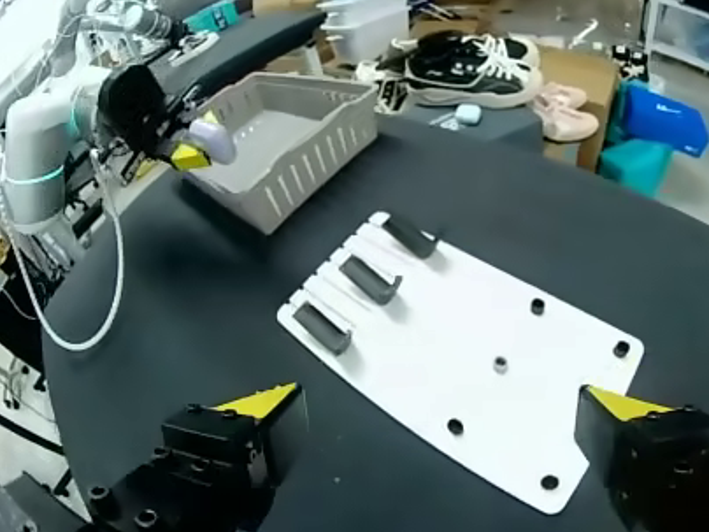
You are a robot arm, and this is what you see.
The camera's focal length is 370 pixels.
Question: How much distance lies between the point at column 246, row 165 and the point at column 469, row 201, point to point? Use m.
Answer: Roughly 0.370 m in a straight line.

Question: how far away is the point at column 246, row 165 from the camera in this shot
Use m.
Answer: It's roughly 0.575 m from the lens.

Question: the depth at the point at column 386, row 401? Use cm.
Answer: The camera is 27.7 cm from the point at column 386, row 401.

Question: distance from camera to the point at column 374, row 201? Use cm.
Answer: Somewhere near 42.9 cm.

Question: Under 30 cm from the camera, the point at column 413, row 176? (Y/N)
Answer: N

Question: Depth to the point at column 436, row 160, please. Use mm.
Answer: 447 mm from the camera.

